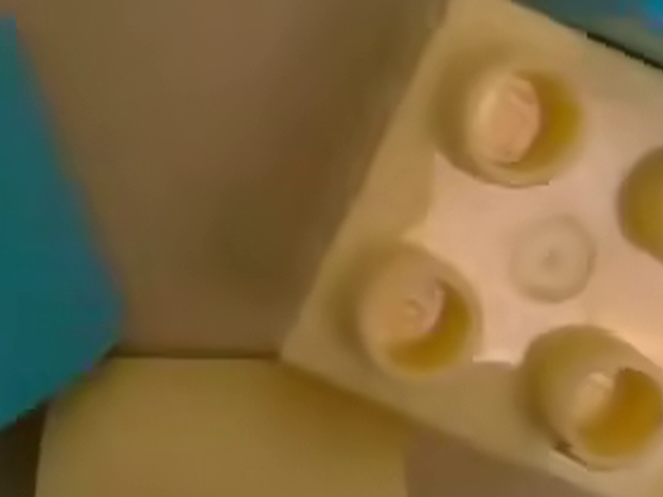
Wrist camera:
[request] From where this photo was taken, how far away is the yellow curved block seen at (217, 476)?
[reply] 8.1cm or so.
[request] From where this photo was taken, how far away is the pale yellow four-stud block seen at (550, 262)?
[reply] Roughly 7.6cm.
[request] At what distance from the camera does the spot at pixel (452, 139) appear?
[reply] About 7.3cm from the camera.
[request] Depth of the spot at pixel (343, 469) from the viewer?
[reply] 8.3cm.
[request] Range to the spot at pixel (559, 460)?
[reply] Approximately 7.8cm.
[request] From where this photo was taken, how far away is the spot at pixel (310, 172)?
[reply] I'd estimate 9.2cm.
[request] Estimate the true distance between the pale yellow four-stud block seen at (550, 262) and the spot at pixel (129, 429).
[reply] Roughly 3.9cm in a straight line.
